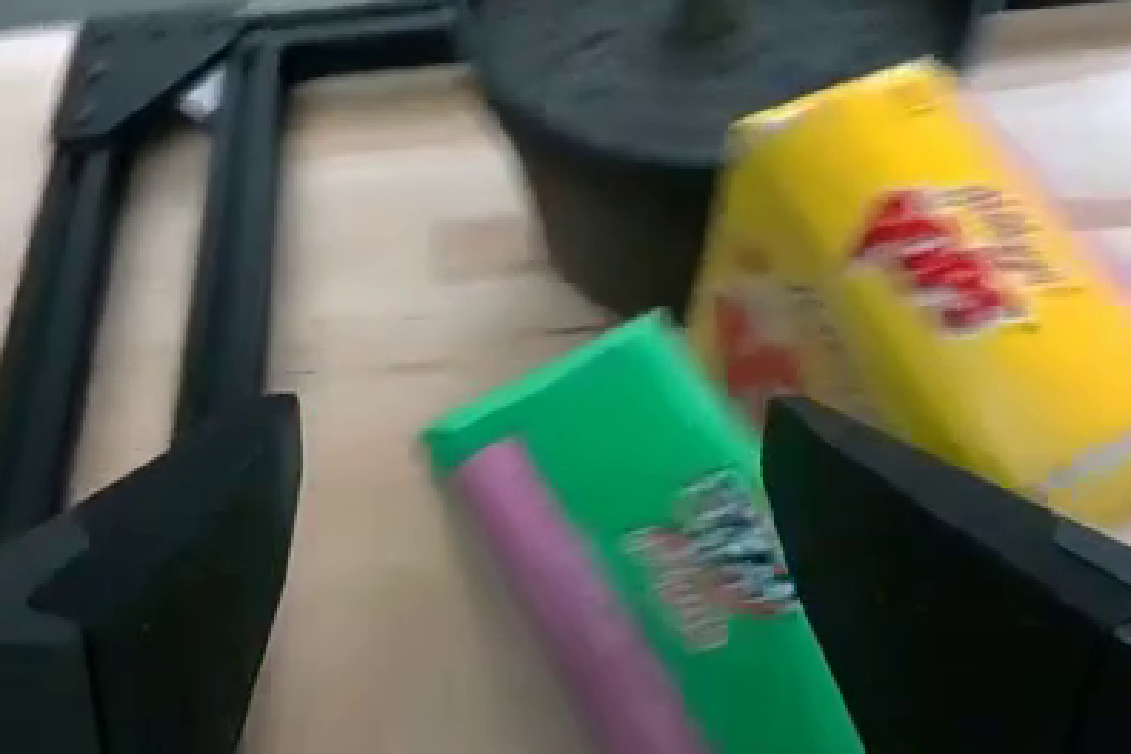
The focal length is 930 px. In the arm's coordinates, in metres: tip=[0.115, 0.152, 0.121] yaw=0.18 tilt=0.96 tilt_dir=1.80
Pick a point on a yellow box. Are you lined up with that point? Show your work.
Yellow box: at (958, 287)
Going straight down, the gripper lands at: (546, 500)
Error right in the image ≈ 0.060 m
Error up in the image ≈ 0.028 m
Image right, in the arm's axes = (cos(yaw), sin(yaw)) = (cos(0.18), sin(0.18)) = (0.984, 0.179)
Image up, in the arm's axes = (-sin(yaw), cos(yaw)) = (-0.179, 0.984)
Move = error right × image right + error up × image up = 0.060 × (0.984, 0.179) + 0.028 × (-0.179, 0.984) = (0.054, 0.038) m
New position = tip + move = (0.115, 0.152) + (0.054, 0.038) = (0.169, 0.190) m
Distance to move = √(0.054² + 0.038²) = 0.066 m
Lined up (within 0.02 m)? 0.066 ≥ 0.02, so no
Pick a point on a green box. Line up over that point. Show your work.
Green box: at (652, 558)
Going straight down, the gripper lands at: (546, 500)
Error right in the image ≈ 0.013 m
Error up in the image ≈ -0.008 m
Image right, in the arm's axes = (cos(yaw), sin(yaw)) = (cos(0.18), sin(0.18)) = (0.984, 0.179)
Image up, in the arm's axes = (-sin(yaw), cos(yaw)) = (-0.179, 0.984)
Move = error right × image right + error up × image up = 0.013 × (0.984, 0.179) + (-0.008) × (-0.179, 0.984) = (0.014, -0.006) m
New position = tip + move = (0.115, 0.152) + (0.014, -0.006) = (0.129, 0.146) m
Distance to move = √(0.014² + (-0.006)²) = 0.015 m
Lined up before moving (within 0.02 m)? 0.015 < 0.02, so yes
